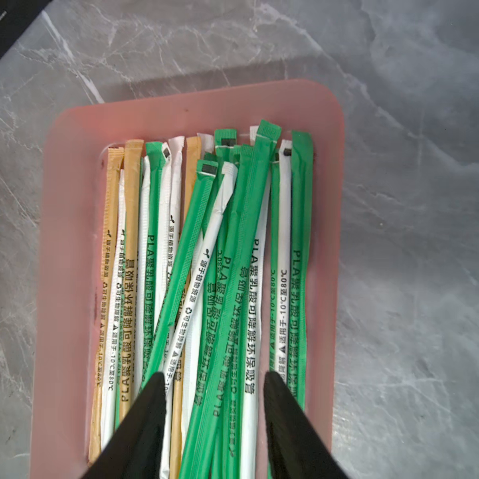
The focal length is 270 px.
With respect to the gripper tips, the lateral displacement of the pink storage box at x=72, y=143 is 10.7 cm to the left.
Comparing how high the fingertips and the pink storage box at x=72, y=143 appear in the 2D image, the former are lower.
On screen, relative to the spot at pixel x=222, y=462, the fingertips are higher.
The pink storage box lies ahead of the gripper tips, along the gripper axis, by 14.1 cm.
